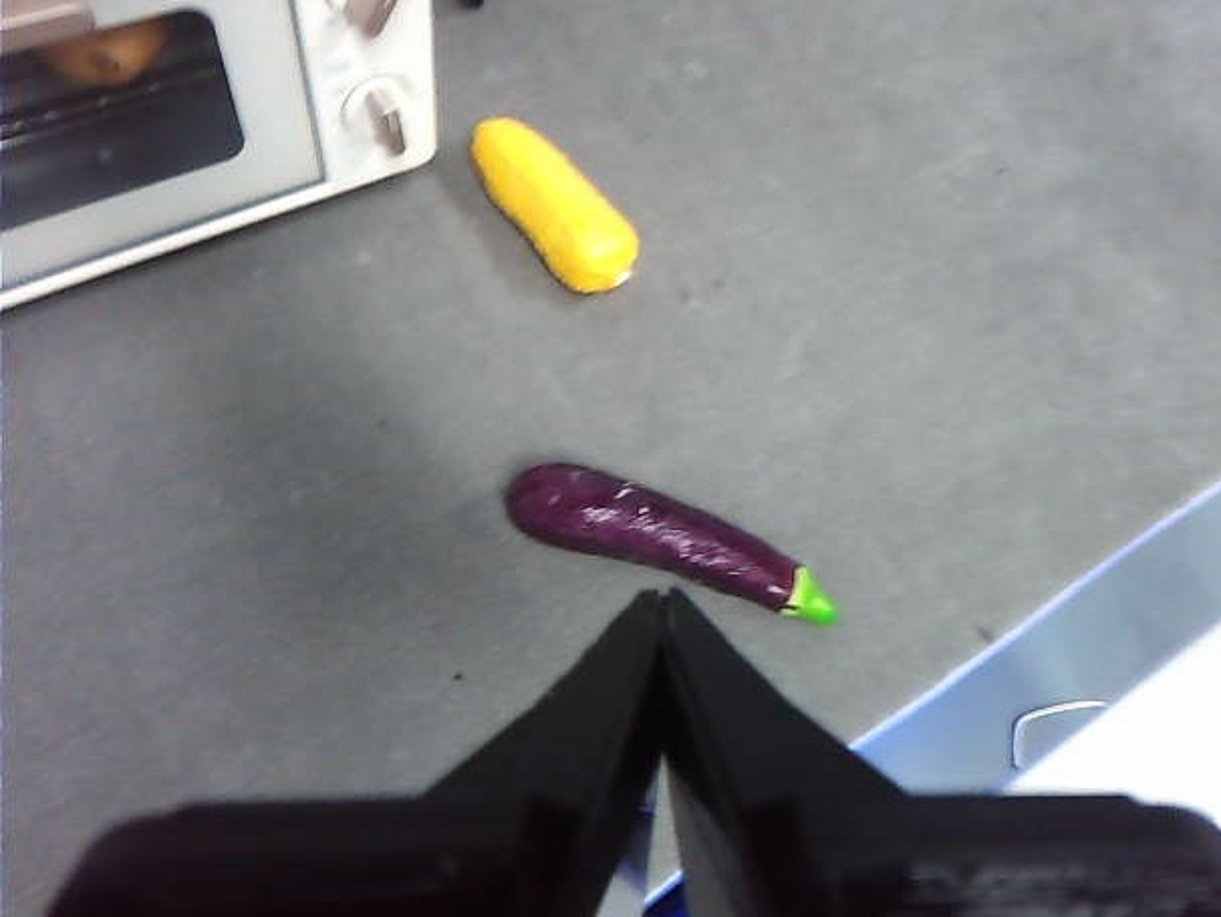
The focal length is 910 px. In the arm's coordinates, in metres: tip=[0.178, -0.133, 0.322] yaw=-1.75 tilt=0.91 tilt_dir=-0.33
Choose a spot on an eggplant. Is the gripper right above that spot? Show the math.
Eggplant: at (579, 508)
Where the gripper would land: (531, 883)
Error right in the image ≈ 0.010 m
Error up in the image ≈ 0.154 m
Image right, in the arm's axes = (cos(yaw), sin(yaw)) = (cos(-1.75), sin(-1.75)) = (-0.178, -0.984)
Image up, in the arm's axes = (-sin(yaw), cos(yaw)) = (0.984, -0.178)
Move = error right × image right + error up × image up = 0.010 × (-0.178, -0.984) + 0.154 × (0.984, -0.178) = (0.150, -0.037) m
Goal = tip + move = (0.178, -0.133) + (0.150, -0.037) = (0.328, -0.170) m
Distance to move = √(0.150² + (-0.037)²) = 0.154 m
Lined up (within 0.02 m)? 0.154 ≥ 0.02, so no
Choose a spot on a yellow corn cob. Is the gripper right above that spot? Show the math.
Yellow corn cob: at (585, 240)
Where the gripper would land: (531, 883)
Error right in the image ≈ 0.005 m
Error up in the image ≈ 0.311 m
Image right, in the arm's axes = (cos(yaw), sin(yaw)) = (cos(-1.75), sin(-1.75)) = (-0.178, -0.984)
Image up, in the arm's axes = (-sin(yaw), cos(yaw)) = (0.984, -0.178)
Move = error right × image right + error up × image up = 0.005 × (-0.178, -0.984) + 0.311 × (0.984, -0.178) = (0.305, -0.060) m
Goal = tip + move = (0.178, -0.133) + (0.305, -0.060) = (0.483, -0.193) m
Distance to move = √(0.305² + (-0.060)²) = 0.311 m
Lined up (within 0.02 m)? 0.311 ≥ 0.02, so no
